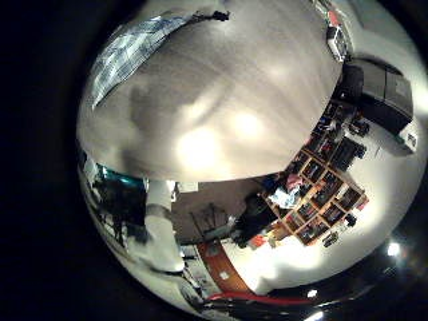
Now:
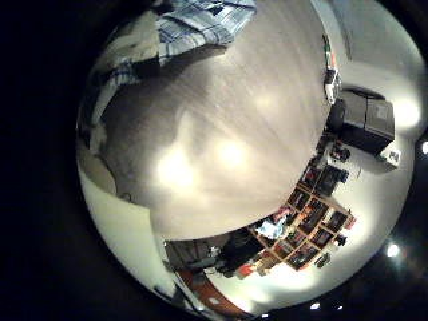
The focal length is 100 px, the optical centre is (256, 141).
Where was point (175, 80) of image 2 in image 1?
[177, 40]
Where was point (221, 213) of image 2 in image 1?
[219, 151]
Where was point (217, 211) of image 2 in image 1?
[215, 148]
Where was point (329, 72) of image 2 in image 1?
[331, 29]
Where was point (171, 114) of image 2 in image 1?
[175, 60]
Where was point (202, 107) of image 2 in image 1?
[196, 52]
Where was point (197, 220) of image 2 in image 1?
[196, 155]
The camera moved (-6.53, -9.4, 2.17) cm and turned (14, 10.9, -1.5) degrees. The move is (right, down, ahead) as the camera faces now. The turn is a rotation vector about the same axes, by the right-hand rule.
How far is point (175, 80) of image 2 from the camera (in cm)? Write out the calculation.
In image 1: (177, 40)
Lens distortion: too large to triangulate
Depth ≈ 8.9 cm
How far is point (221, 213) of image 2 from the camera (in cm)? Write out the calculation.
In image 1: (219, 151)
Lens distortion: too large to triangulate
Depth ≈ 21.0 cm
